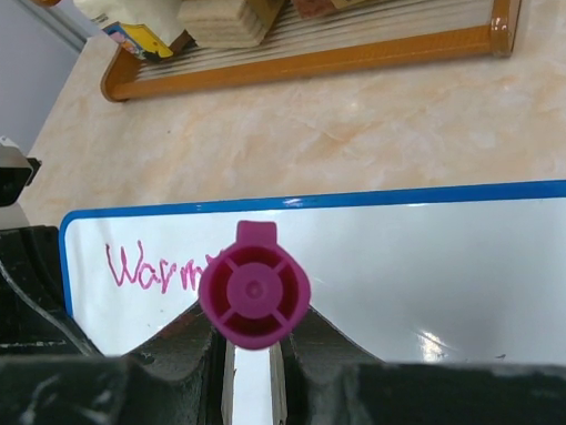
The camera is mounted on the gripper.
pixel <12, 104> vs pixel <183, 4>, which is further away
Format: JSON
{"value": "pixel <12, 104>"}
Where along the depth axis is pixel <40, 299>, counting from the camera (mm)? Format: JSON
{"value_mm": 279}
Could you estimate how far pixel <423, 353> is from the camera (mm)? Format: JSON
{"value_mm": 171}
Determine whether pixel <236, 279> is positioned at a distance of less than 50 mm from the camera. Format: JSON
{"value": false}
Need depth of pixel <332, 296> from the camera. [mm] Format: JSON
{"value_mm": 188}
